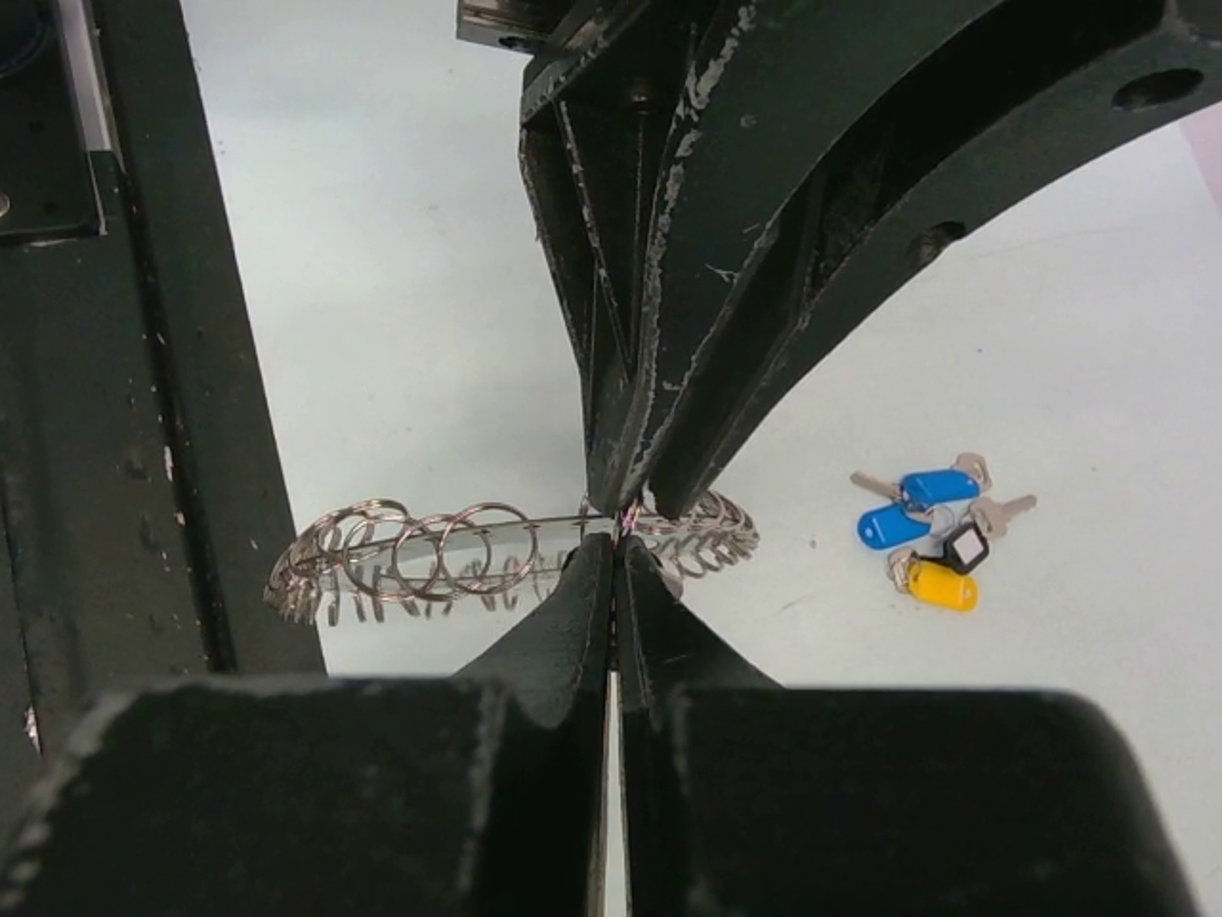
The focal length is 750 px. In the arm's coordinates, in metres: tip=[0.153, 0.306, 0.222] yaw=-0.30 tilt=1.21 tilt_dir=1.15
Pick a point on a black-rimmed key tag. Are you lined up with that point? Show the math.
Black-rimmed key tag: pixel (965, 549)
Spot straight below the gripper: (485, 633)
Offset right in the image ≈ 0.262 m
Offset up in the image ≈ 0.050 m
Image right, in the arm's axes = (cos(yaw), sin(yaw)) = (cos(-0.30), sin(-0.30)) = (0.955, -0.296)
Image up, in the arm's axes = (-sin(yaw), cos(yaw)) = (0.296, 0.955)
Move = offset right × image right + offset up × image up = 0.262 × (0.955, -0.296) + 0.050 × (0.296, 0.955) = (0.265, -0.030) m
New position = tip + move = (0.153, 0.306) + (0.265, -0.030) = (0.418, 0.276) m
Distance to move = √(0.265² + (-0.030)²) = 0.267 m
Lined up (within 0.02 m)? 0.267 ≥ 0.02, so no
